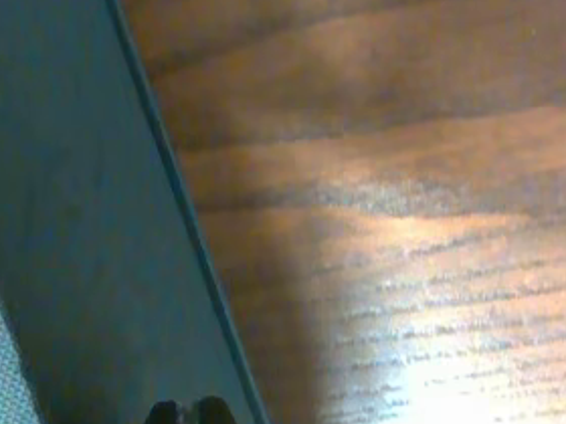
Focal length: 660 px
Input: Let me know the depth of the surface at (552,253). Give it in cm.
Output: Roughly 14.5 cm.
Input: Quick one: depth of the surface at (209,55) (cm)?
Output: Roughly 15.0 cm.
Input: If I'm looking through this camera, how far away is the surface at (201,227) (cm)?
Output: Roughly 15.3 cm.
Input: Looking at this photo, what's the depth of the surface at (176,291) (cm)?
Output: Roughly 13.2 cm.
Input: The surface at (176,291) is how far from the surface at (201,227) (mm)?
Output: Roughly 25 mm.
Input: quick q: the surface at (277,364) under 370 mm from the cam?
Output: Yes.
